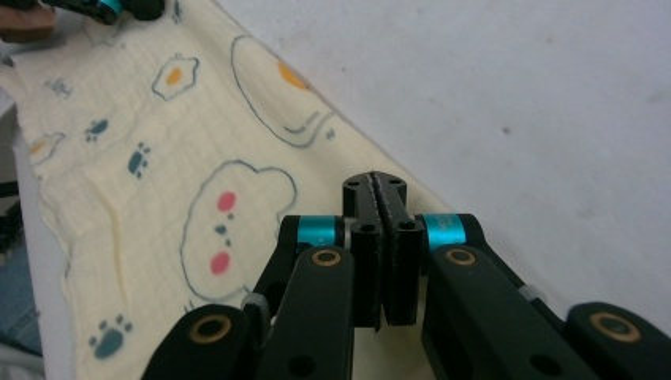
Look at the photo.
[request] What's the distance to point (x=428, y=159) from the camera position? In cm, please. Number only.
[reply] 11.3
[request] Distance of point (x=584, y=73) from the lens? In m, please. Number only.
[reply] 0.104
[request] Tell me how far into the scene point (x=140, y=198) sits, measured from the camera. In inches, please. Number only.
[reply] 6.4
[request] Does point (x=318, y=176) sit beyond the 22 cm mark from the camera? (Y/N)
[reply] N
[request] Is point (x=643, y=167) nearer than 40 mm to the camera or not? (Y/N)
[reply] N
